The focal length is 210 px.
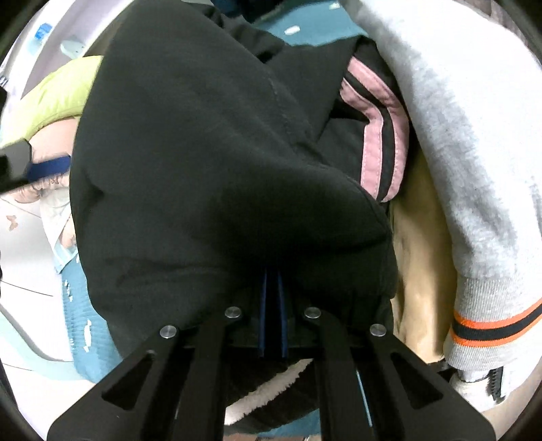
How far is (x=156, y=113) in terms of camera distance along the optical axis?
0.10m

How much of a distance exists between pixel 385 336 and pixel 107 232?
0.529 feet

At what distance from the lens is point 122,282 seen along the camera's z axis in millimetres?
106

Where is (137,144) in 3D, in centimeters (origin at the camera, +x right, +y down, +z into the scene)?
(-7.9, -4.6, 10.0)

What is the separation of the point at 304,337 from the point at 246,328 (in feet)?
0.07

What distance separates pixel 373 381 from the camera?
49mm

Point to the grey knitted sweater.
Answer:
(474, 136)

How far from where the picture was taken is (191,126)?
9.8 cm

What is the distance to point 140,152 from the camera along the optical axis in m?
0.10

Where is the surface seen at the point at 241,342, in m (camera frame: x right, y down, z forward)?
(-0.011, 0.044, 0.067)

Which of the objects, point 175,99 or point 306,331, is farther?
point 175,99

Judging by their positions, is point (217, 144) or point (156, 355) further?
point (217, 144)

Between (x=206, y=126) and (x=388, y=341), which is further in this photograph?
(x=206, y=126)

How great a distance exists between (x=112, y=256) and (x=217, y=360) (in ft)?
0.34

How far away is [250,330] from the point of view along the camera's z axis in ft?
0.24

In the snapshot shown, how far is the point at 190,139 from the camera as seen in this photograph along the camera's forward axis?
9.8 cm

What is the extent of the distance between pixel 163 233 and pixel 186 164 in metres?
0.04

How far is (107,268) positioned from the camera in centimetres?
10.8
